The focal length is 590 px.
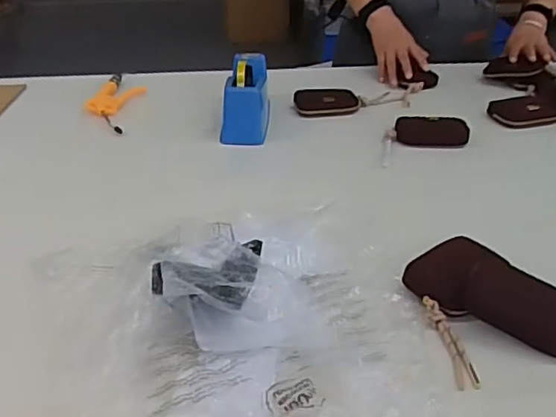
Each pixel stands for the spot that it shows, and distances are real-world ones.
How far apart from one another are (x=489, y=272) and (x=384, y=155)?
29.9 cm

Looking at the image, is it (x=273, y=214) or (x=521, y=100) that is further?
(x=521, y=100)

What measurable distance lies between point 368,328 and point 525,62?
72.1 cm

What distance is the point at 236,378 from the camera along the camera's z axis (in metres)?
0.528

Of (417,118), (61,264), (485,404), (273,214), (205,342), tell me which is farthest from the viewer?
(417,118)

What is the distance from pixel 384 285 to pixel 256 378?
0.187 m

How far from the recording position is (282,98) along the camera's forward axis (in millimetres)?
1072

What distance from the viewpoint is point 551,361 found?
55.9 cm

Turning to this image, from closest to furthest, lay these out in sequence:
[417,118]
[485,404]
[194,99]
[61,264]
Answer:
[485,404], [61,264], [417,118], [194,99]

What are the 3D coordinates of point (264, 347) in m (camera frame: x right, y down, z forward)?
(-0.012, 0.133, 0.568)

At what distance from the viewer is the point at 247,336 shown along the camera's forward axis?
584mm

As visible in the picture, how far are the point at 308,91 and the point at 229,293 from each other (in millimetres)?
626

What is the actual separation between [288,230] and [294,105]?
1.328 ft

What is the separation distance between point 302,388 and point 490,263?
267 millimetres

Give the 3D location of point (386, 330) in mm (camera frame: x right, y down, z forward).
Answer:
(108, 121, 589)

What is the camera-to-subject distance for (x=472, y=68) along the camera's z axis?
1151 millimetres

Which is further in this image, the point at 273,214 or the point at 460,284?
the point at 273,214

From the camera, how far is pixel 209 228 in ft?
2.359

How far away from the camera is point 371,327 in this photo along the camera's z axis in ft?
1.946

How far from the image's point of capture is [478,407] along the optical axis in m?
0.513

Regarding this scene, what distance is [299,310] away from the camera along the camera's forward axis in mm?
607

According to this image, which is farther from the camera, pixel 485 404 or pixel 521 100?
pixel 521 100

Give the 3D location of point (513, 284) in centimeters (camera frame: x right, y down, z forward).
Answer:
(24.9, 8.0, 63.0)
